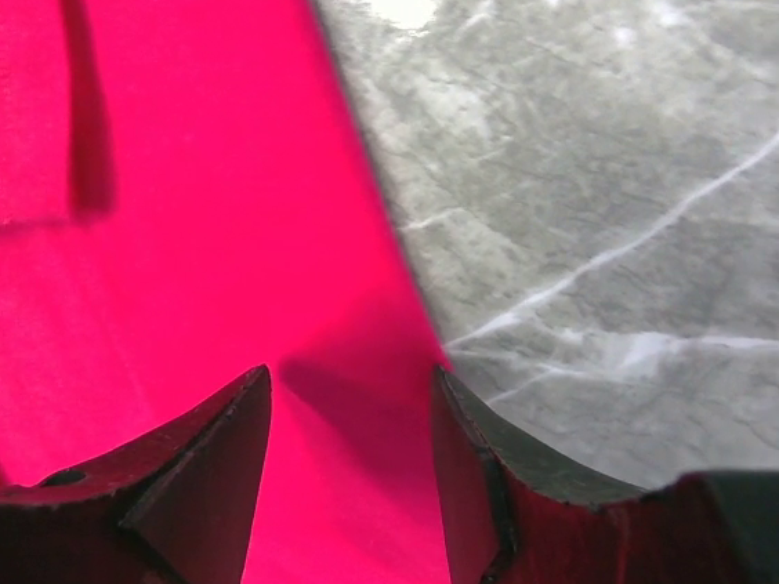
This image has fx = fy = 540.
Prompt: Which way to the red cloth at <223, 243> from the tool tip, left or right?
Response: left

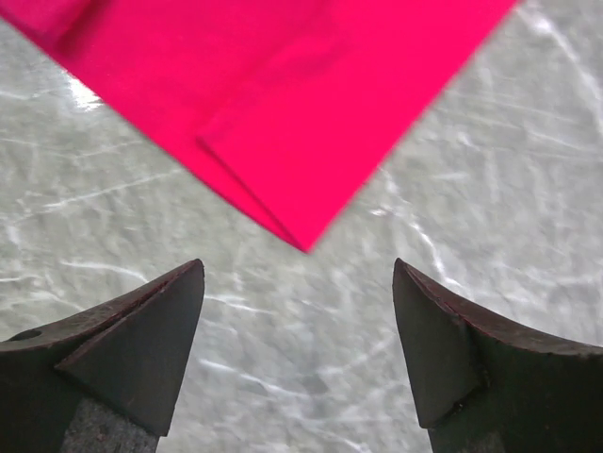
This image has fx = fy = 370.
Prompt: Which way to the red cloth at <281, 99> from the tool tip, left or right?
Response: left

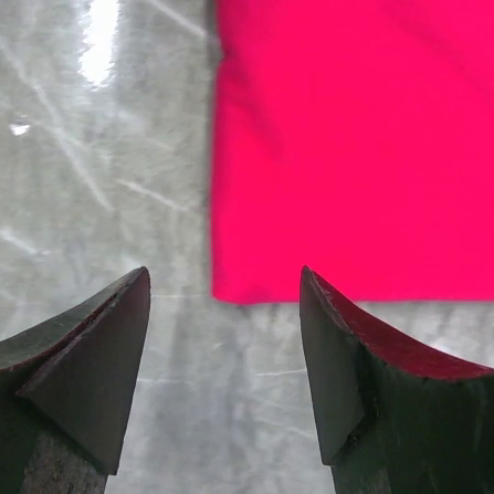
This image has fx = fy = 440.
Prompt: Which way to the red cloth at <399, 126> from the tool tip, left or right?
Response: right

